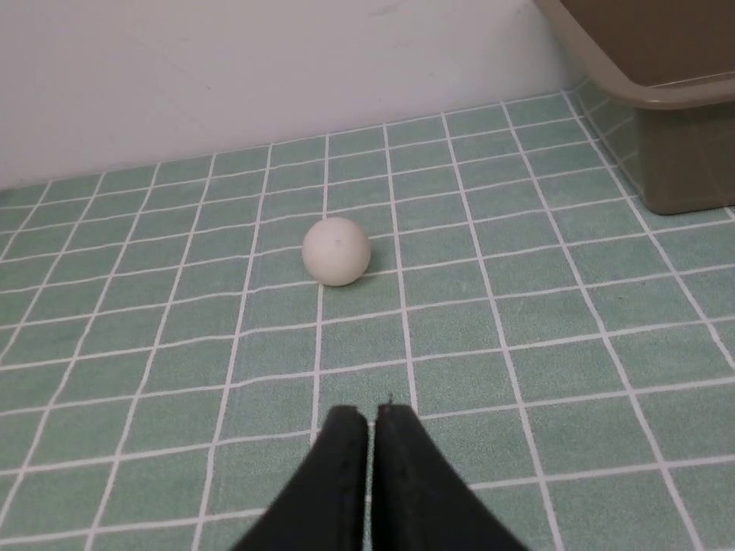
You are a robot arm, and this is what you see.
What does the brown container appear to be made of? It appears to be made of plastic.
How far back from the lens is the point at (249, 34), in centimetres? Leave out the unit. 53.6
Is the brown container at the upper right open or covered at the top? Open at the top
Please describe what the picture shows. A pale, round object rests on a green surface with a white grid pattern, with part of a brown container at the upper right, a plain light wall behind, and dark gripper fingers at the bottom edge.
